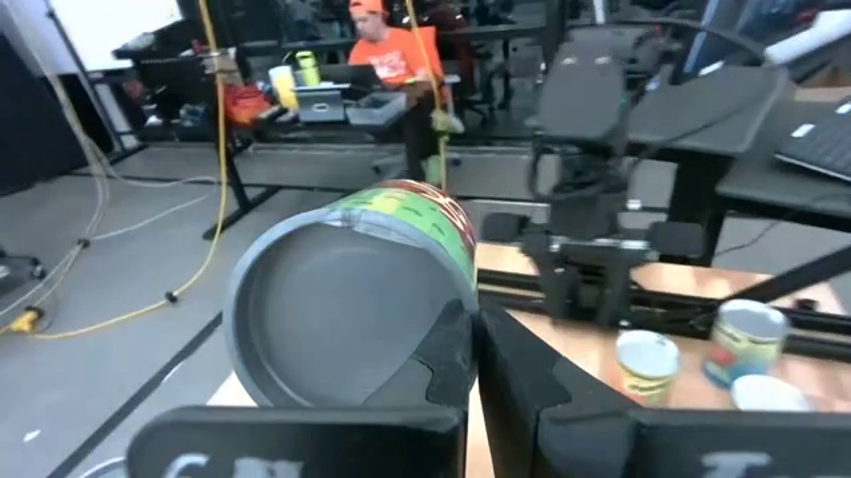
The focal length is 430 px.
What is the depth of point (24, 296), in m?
2.477
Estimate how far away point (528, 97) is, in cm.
434.3
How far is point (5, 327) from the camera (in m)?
2.245
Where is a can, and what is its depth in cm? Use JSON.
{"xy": [751, 325], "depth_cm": 49.8}
